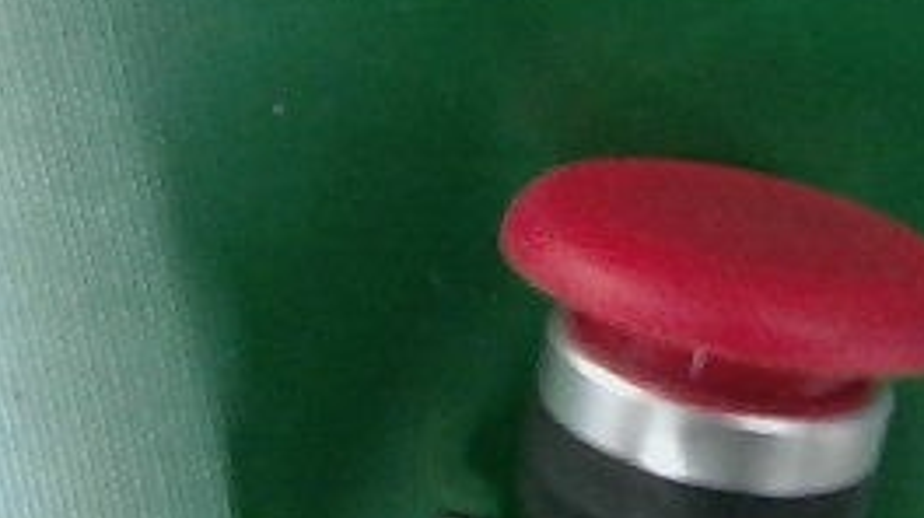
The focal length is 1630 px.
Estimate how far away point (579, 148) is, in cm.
15.1
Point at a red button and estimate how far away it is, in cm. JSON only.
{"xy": [726, 285], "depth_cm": 13.1}
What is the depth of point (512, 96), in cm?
15.0
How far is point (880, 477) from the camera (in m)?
0.157
